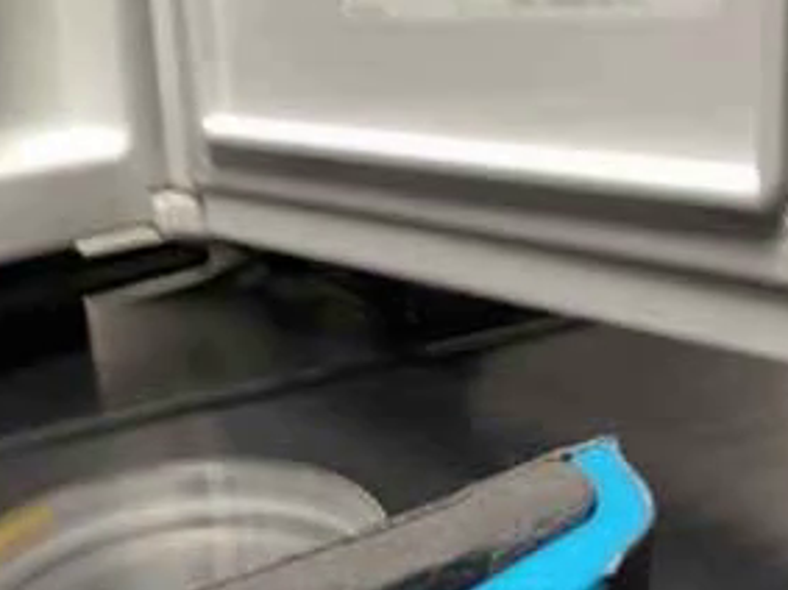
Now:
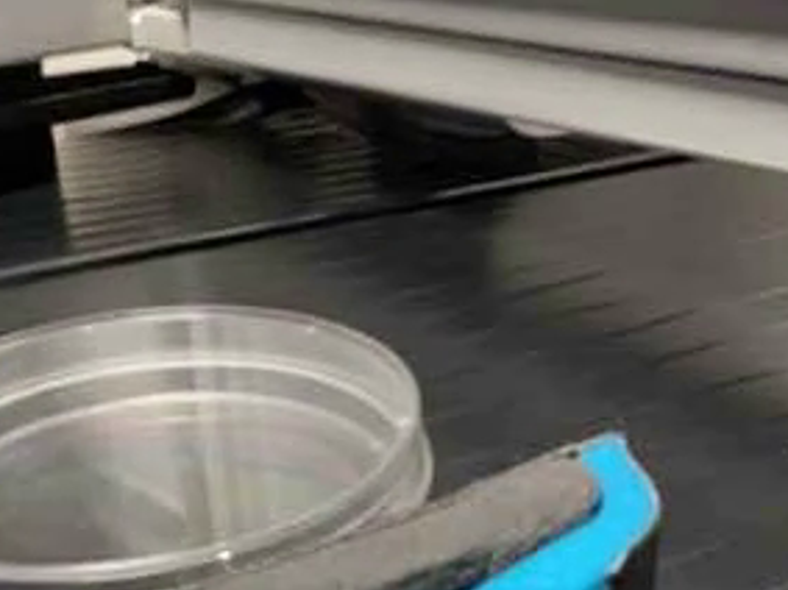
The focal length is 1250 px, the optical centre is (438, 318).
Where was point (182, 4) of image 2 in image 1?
[197, 192]
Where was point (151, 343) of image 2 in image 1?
[175, 491]
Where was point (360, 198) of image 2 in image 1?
[353, 357]
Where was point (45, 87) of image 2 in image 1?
[81, 264]
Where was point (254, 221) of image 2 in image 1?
[262, 380]
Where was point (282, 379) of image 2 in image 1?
[280, 520]
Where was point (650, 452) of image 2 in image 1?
hidden
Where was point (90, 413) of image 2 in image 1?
[129, 551]
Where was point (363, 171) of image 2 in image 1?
[355, 332]
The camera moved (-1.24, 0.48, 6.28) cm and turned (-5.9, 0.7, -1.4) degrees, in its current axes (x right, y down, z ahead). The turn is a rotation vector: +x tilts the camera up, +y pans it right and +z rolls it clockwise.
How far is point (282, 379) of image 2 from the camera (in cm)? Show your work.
Match in image 1: (280, 520)
Lens distortion: small
Corrected for the turn = (280, 520) rotated by (5.9, -0.7, 1.4) degrees = (263, 386)
Parallax in x = 263 - 282 = -19 px
Pixels from centre = 263 - 438 = -175 px
Depth = (focal length * move right - pixels from centre * move ahead) / parallax = (1250 * (-1.24) - (-175) * 6.28) / (-19) = (-1550 - (-1099)) / (-19) = -451 / (-19) = 23.7 cm
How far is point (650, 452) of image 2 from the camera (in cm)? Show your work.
Match in image 1: hidden, so can't triangulate
Depth by eye ~ 23.8 cm
